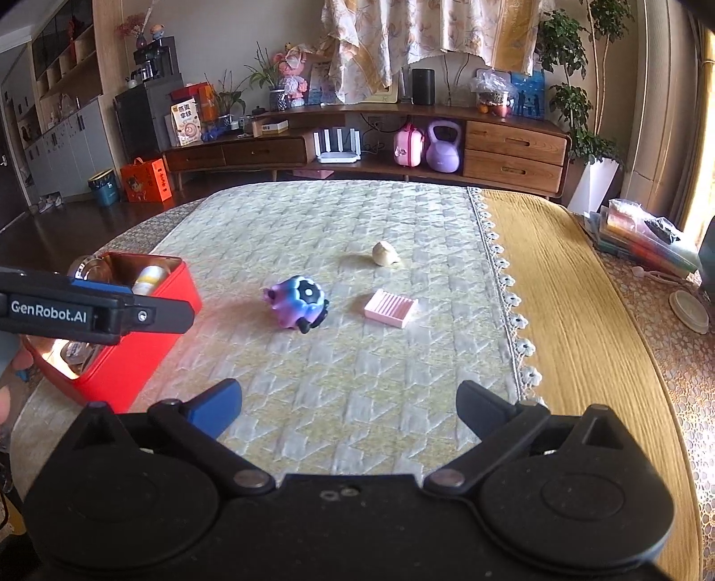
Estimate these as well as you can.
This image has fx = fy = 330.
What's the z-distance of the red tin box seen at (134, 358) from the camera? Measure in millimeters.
About 263 mm.
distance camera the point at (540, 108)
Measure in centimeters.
About 135 cm.
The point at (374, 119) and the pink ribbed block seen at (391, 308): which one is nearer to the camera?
The pink ribbed block seen at (391, 308).
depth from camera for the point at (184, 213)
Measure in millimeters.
About 595 mm.
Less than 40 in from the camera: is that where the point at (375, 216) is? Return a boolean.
True
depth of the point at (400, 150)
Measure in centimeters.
About 154 cm.
